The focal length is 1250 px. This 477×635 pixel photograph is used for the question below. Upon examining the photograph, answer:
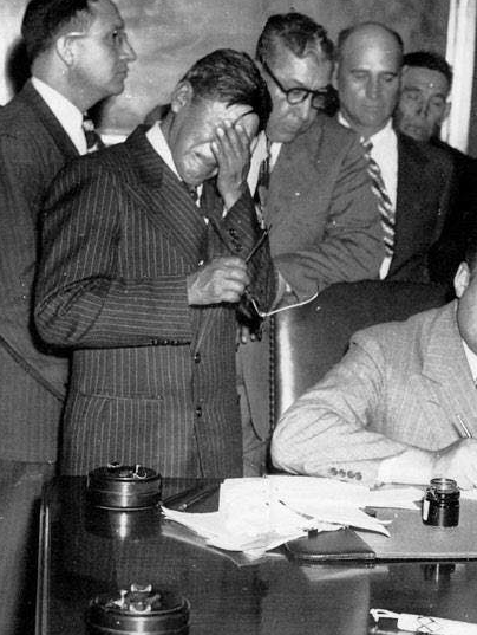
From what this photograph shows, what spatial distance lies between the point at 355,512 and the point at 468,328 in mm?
837

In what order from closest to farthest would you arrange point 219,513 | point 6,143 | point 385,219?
point 219,513, point 6,143, point 385,219

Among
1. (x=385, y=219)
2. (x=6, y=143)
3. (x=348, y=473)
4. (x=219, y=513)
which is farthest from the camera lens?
(x=385, y=219)

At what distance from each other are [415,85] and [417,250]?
1119 millimetres

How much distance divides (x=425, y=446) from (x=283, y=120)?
1.08 meters

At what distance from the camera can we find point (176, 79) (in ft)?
16.4

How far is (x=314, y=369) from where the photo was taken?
2.89m

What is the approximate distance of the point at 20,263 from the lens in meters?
3.02

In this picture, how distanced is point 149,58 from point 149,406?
263cm

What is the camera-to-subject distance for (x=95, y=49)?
3318mm

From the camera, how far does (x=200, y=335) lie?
2.71m

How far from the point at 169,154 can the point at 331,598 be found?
1.31 metres

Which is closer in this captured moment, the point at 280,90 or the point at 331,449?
the point at 331,449

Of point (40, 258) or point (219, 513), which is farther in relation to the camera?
point (40, 258)

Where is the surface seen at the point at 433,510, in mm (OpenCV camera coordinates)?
(329, 324, 2099)

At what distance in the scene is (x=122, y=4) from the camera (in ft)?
16.1

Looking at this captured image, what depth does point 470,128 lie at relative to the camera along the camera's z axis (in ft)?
17.5

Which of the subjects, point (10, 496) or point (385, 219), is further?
point (385, 219)

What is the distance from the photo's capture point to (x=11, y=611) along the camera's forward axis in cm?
313

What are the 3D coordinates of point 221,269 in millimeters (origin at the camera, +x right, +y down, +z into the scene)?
(-35, -99, 2547)

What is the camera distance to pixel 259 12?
507 centimetres

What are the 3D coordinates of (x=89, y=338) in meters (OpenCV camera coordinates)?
(-0.31, 0.04, 2.59)

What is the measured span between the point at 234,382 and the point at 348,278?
2.01 feet
